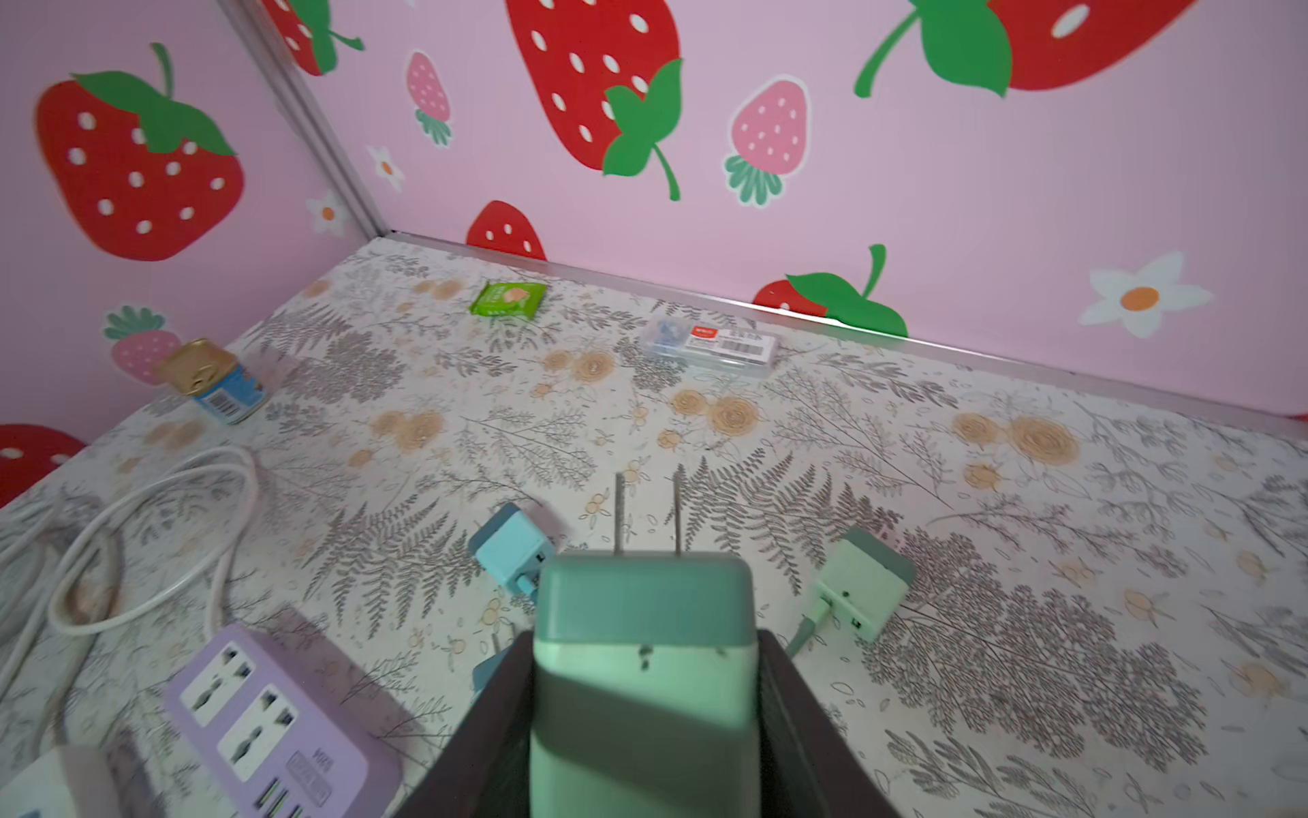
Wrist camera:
Q: If the two-tone green plug were pushed sideways toward the image's middle, would it go left or right?
A: left
Q: Within the frame, could more equal-width items be lined up side by side to the left of the two-tone green plug than to its right?
A: yes
